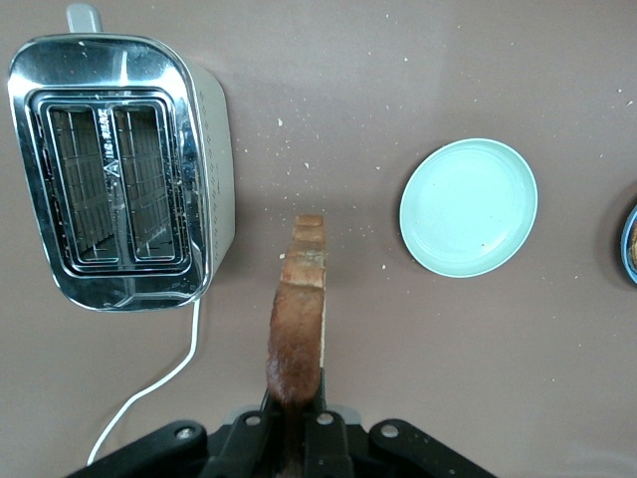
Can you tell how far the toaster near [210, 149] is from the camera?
The depth is 37.1 centimeters.
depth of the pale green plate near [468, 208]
The depth is 55.5 centimeters.
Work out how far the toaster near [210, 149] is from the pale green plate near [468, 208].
My estimate is 37.0 centimeters.
